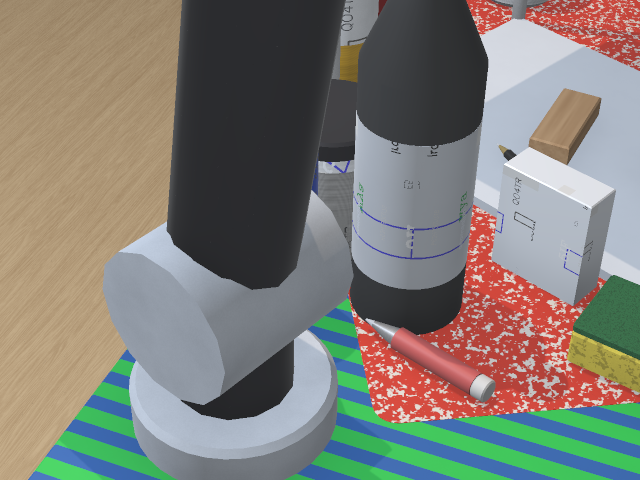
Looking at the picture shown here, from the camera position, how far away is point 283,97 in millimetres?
539

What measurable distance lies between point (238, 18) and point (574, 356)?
36.8 cm

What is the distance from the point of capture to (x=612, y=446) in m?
0.73

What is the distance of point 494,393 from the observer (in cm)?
75.8

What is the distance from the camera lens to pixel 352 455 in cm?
71.8

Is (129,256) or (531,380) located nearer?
(129,256)

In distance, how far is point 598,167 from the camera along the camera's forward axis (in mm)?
935

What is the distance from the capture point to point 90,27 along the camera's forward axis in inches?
115.16

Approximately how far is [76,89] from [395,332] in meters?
2.05

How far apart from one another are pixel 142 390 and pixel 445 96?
24.3 centimetres

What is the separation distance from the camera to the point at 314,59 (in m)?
0.53

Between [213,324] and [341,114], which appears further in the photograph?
[341,114]

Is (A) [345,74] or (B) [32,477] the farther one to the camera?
(A) [345,74]

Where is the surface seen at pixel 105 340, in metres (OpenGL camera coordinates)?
(-0.367, -0.172, -2.084)

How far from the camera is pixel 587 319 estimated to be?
76.4 centimetres

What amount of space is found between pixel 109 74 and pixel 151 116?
0.20 metres

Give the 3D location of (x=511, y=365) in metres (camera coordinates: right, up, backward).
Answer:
(0.122, -0.080, -0.778)
